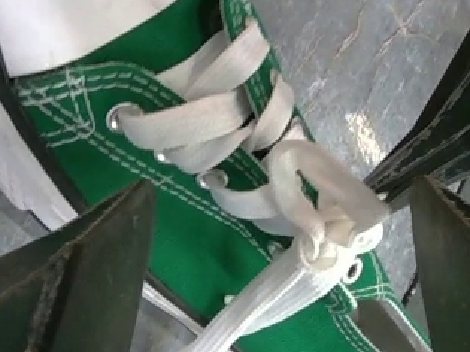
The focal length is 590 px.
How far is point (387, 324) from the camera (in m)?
0.233
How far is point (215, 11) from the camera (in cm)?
16.3
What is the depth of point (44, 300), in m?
0.083
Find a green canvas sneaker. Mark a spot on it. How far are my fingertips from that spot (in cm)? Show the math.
Where the fingertips would meet: at (281, 193), depth: about 14.9 cm
Green canvas sneaker: at (105, 58), depth: about 14.2 cm
Forward = object depth - fingertip depth = 14.2 - 14.9 = -0.7 cm
Right of the fingertips: about -4.3 cm
Down from the fingertips: about -3.4 cm
Distance = sqrt(forward^2 + right^2 + down^2) = sqrt((-0.7)^2 + (-4.3)^2 + (-3.4)^2) = 5.5 cm
